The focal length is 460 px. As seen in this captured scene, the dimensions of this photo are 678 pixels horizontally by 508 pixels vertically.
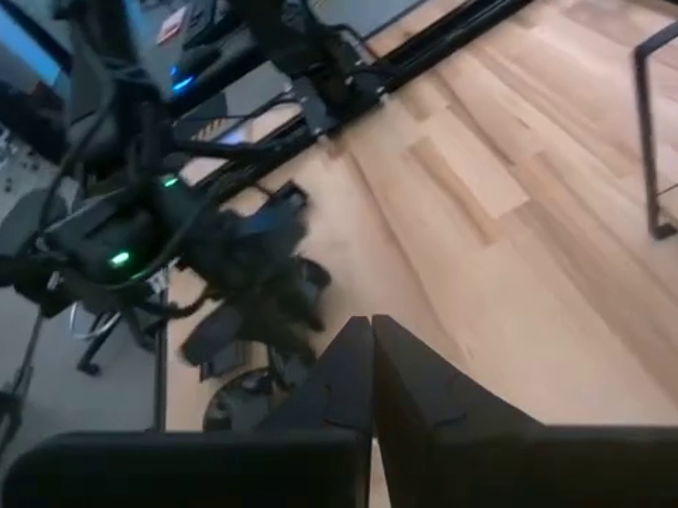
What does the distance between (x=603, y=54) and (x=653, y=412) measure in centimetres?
40.2

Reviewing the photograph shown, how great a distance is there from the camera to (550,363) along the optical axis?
359 mm

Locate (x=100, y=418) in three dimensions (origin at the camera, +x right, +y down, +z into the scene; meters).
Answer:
(-0.946, 0.654, 1.788)

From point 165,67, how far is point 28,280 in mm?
545

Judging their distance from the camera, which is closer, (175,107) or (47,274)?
(47,274)

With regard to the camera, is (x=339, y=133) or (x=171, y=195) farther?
(x=339, y=133)

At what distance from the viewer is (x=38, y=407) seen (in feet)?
6.735

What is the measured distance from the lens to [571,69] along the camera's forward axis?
53.2 centimetres

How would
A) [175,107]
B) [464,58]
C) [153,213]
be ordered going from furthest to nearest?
[175,107]
[464,58]
[153,213]

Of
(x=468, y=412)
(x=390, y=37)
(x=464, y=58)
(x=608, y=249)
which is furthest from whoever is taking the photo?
(x=390, y=37)

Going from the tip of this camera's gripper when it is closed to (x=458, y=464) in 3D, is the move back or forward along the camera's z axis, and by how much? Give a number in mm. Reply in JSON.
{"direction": "back", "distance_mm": 55}

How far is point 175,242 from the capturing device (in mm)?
363

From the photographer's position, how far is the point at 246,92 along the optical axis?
36.81 inches

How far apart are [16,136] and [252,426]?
47.9 cm

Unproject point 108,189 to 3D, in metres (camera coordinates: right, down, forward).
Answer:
(-0.173, -0.048, 0.340)

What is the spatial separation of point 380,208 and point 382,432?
1.551ft

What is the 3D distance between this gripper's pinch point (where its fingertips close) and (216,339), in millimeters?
251

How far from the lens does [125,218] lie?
335 mm

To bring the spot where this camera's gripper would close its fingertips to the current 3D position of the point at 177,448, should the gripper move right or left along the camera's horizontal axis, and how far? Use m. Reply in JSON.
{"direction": "left", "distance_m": 0.020}

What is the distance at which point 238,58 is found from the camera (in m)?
0.918

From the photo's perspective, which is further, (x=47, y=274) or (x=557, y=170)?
(x=47, y=274)

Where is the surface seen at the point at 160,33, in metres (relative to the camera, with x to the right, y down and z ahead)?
(-0.495, -0.612, 1.259)

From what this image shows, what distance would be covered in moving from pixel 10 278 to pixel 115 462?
2.852 ft

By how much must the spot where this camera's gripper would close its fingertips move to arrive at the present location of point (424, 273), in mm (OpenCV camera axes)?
(78, 0, 357)

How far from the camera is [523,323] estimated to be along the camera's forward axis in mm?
388

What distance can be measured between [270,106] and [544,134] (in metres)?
0.513

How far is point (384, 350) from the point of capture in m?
0.086
